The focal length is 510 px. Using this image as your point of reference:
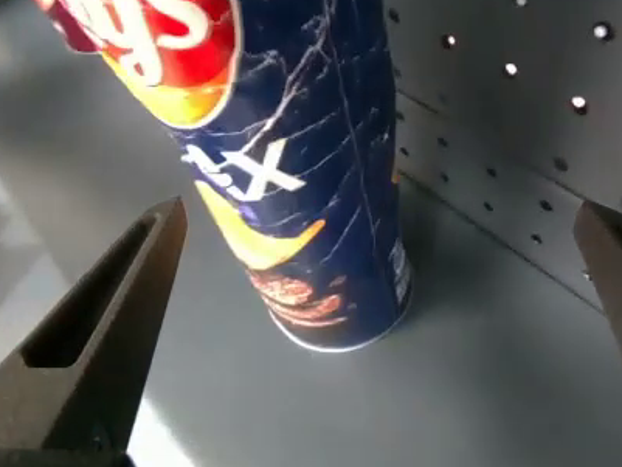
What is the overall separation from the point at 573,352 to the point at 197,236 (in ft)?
0.60

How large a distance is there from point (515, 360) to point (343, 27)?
15.3cm

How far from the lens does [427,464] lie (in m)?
0.19

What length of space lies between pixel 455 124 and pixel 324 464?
5.55 inches

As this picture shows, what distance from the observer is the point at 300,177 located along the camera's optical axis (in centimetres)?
12.4

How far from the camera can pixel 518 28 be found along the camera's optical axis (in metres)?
0.14

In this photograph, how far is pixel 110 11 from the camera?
0.09m

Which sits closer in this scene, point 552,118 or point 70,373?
point 70,373

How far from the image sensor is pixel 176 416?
0.730 ft

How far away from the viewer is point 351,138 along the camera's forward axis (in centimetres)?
12.4

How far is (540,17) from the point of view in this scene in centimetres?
12.7

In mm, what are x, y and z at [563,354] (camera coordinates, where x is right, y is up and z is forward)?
(101, -48, 194)

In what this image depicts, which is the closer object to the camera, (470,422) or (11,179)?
(470,422)

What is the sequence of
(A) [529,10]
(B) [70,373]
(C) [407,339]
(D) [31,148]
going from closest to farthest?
(B) [70,373] → (A) [529,10] → (C) [407,339] → (D) [31,148]

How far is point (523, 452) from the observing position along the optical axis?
181 millimetres

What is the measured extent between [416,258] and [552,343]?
68 millimetres

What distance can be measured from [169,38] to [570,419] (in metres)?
0.18

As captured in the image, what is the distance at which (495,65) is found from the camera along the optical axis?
152mm

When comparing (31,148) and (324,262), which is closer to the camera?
(324,262)

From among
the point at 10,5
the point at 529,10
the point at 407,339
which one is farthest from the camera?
the point at 10,5

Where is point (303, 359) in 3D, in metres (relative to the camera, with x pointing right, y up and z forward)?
(-0.003, -0.054, 0.221)

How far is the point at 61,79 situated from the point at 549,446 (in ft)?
1.21

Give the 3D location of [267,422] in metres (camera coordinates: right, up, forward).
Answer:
(-0.017, -0.078, 0.211)
